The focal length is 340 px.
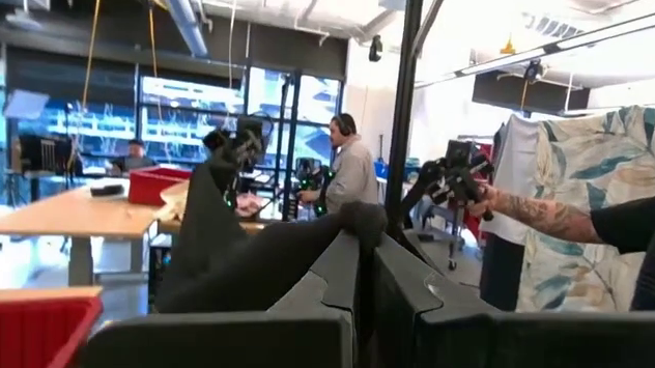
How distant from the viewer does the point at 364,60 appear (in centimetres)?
468.6

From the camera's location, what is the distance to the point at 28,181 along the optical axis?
3539mm

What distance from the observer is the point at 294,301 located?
0.062 metres

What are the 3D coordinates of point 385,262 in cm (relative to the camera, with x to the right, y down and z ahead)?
(1.4, 1.9, 7.9)

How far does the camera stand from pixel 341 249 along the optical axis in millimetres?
88

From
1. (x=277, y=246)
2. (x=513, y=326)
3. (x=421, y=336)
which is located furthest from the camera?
(x=277, y=246)

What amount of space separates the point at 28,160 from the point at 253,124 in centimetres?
398.7

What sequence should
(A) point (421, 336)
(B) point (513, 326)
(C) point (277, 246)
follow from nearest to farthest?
(B) point (513, 326), (A) point (421, 336), (C) point (277, 246)

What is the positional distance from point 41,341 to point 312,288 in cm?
79.1

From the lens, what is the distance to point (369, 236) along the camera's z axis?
0.096 m

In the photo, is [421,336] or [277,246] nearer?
[421,336]

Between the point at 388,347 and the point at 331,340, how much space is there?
0.049 metres

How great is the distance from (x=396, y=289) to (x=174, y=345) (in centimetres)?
4.5

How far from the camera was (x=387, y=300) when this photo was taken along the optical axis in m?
0.076

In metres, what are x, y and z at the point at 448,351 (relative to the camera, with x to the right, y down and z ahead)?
(0.017, 0.023, 0.046)

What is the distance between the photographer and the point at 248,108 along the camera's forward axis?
455.5 centimetres

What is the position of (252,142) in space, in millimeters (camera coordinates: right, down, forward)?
(-174, -95, 779)

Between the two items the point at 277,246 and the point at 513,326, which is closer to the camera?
the point at 513,326

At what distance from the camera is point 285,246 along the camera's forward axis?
119 millimetres

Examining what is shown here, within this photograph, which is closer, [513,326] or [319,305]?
[513,326]

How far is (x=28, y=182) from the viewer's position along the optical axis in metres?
3.540

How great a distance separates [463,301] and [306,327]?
3.8cm

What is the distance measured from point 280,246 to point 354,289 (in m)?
0.056
